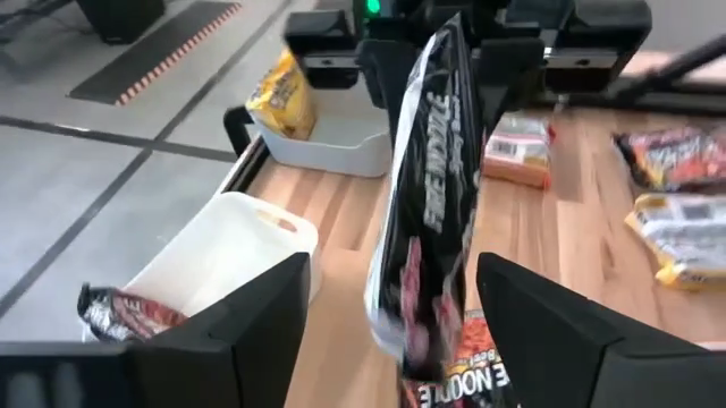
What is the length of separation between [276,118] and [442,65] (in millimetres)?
390

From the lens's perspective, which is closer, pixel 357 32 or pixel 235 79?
pixel 357 32

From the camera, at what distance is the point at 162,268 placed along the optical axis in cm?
37.0

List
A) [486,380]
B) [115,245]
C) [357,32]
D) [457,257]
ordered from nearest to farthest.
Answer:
[457,257], [357,32], [486,380], [115,245]

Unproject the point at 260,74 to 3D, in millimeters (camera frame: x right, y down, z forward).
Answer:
(-697, -881, 2429)

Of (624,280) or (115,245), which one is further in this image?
(115,245)

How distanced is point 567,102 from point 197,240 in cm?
57.0

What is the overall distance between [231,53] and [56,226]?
1.587 meters

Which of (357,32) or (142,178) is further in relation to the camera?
(142,178)

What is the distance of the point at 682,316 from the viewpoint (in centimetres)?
35.8

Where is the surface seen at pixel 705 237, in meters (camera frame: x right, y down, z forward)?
(0.350, 0.031, 0.374)

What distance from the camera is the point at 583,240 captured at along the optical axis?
0.422m

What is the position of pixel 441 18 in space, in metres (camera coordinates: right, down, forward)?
(0.040, -0.099, 0.192)

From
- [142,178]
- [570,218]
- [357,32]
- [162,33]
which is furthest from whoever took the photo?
[162,33]

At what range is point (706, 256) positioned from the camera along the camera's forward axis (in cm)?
36.0

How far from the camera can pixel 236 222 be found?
0.429 metres

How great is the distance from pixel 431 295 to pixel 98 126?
2.682 m

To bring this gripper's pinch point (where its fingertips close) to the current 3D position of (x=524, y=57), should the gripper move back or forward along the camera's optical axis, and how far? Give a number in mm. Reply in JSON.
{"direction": "forward", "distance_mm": 66}

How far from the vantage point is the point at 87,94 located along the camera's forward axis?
2.435m

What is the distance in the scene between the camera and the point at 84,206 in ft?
5.809

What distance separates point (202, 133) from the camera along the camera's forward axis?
207.2 centimetres

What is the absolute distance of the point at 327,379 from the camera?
13.75 inches

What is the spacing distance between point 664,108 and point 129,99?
8.987 ft

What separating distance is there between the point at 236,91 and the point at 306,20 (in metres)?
2.351

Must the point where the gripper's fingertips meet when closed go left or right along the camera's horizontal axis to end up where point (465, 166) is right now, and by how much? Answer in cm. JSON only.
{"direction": "right", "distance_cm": 2.6}

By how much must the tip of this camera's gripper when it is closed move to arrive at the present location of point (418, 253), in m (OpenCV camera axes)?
(0.008, -0.003, 0.016)

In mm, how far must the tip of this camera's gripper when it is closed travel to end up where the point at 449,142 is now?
51
